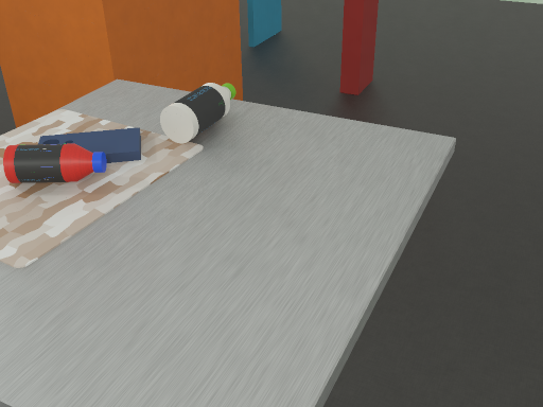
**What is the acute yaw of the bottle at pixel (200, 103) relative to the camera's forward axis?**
28 degrees

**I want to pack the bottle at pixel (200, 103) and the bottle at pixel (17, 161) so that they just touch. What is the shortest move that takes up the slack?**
133 mm

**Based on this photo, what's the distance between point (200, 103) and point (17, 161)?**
298 mm

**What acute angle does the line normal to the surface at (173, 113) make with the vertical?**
90 degrees

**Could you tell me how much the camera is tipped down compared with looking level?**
31 degrees

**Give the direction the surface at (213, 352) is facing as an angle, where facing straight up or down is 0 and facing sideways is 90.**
0 degrees

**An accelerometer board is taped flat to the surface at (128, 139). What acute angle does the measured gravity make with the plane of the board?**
90 degrees

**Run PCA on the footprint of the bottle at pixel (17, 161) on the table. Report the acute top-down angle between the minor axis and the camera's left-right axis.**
90 degrees

